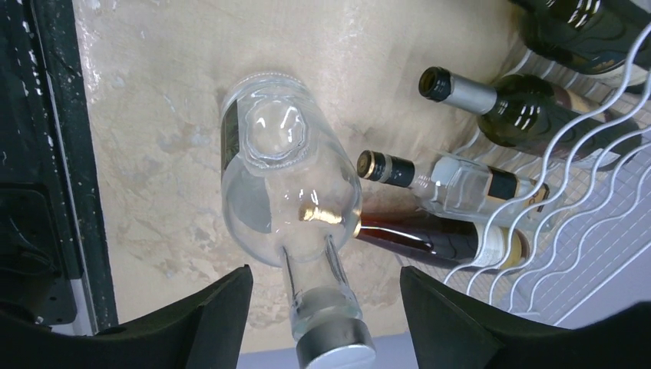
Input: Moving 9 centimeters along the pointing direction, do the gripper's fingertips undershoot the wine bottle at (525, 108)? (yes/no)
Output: yes
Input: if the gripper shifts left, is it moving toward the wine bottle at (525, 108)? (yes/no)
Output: no
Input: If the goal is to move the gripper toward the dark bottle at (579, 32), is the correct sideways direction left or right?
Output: right
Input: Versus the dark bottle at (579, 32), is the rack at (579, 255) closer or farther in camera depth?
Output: farther
